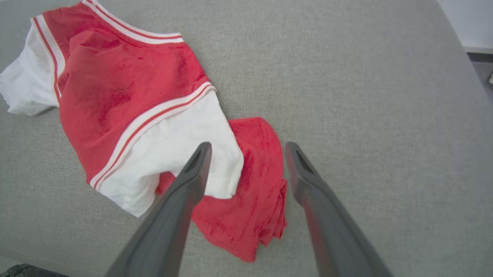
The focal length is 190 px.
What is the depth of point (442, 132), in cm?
18.8
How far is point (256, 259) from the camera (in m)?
0.164
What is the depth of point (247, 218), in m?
0.166
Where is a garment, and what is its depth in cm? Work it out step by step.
Pixel: (127, 96)
Edge pixels: (97, 191), (205, 74)
Apparent span = √((205 − 97)² + (191 − 74)²) = 159 px
Actual span ≈ 15.5 cm
Distance from the camera = focal length × actual span / apparent span = 190 × 15.5 / 159 = 18.5 cm
